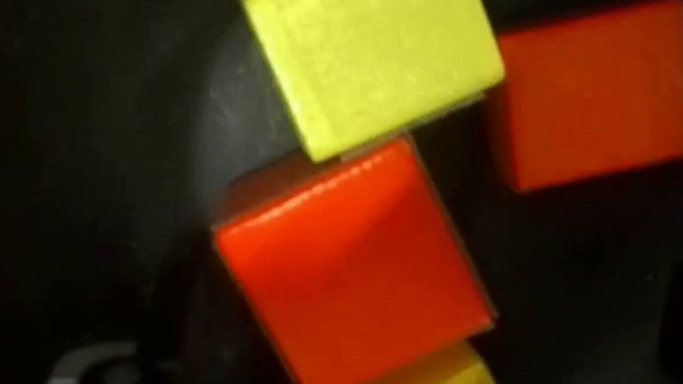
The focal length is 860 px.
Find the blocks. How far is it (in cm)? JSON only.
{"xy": [355, 269], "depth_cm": 14.3}
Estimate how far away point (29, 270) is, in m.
0.14
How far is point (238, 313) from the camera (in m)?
0.17
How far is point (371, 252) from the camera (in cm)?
14.2
